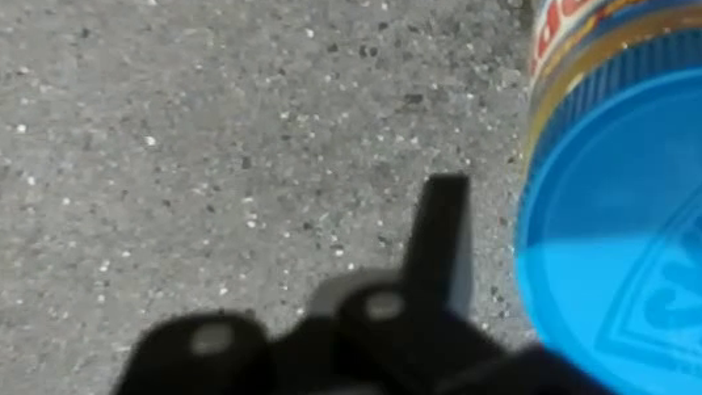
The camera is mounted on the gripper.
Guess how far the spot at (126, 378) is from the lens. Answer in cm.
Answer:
The camera is 11.0 centimeters from the spot at (126, 378).
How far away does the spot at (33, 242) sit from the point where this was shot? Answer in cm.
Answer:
Estimated at 35.5 centimeters.
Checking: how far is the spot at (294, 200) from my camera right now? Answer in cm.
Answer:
Depth: 32.9 centimeters.
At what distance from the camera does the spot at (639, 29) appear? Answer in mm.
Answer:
The spot at (639, 29) sits about 170 millimeters away.
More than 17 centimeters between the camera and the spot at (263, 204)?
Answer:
Yes
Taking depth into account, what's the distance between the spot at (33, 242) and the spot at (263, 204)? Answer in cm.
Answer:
Estimated: 8.0 centimeters.
